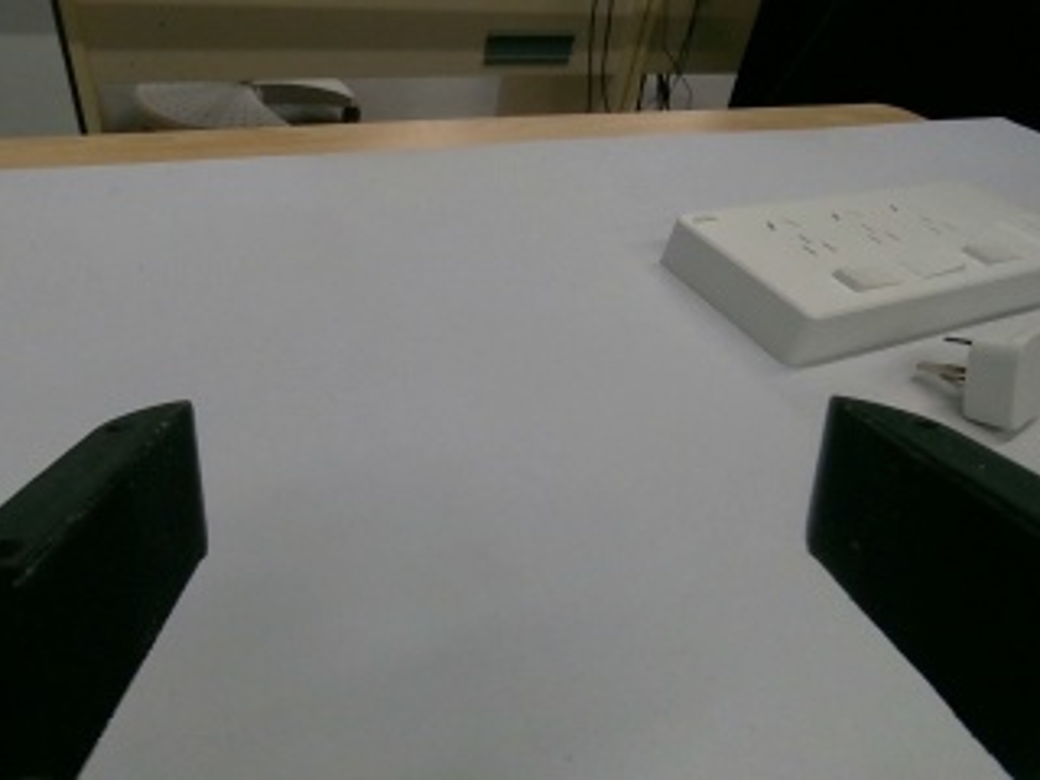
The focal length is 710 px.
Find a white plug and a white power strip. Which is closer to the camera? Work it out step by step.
White plug: pixel (1009, 372), depth ≈ 25.5 cm
White power strip: pixel (888, 264), depth ≈ 31.4 cm
Comparison: 25.5 < 31.4
Closer to the camera: white plug
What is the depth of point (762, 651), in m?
0.186
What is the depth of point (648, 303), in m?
0.316
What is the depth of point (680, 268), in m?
0.333
